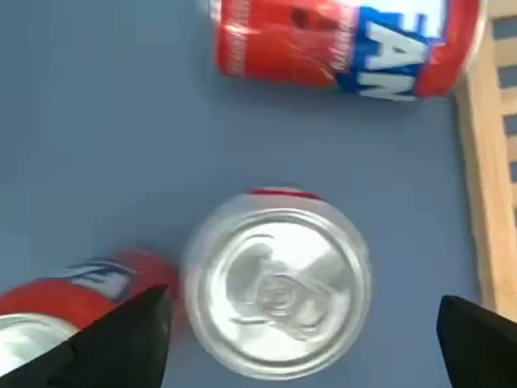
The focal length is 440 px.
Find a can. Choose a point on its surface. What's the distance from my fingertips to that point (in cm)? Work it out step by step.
Where the fingertips would meet: pixel (308, 316), depth ≈ 10.9 cm
Can: pixel (377, 48), depth ≈ 15.6 cm
Ahead = object depth − fingertip depth = 15.6 − 10.9 = 4.7 cm
Right of the fingertips ≈ 3.0 cm
Down from the fingertips ≈ -8.9 cm
Total distance = √(ahead² + right² + down²) = √(4.7² + 3.0² + (-8.9)²) = 10.5 cm
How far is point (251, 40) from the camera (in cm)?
15.6
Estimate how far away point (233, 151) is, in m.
0.244
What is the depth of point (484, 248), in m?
0.242
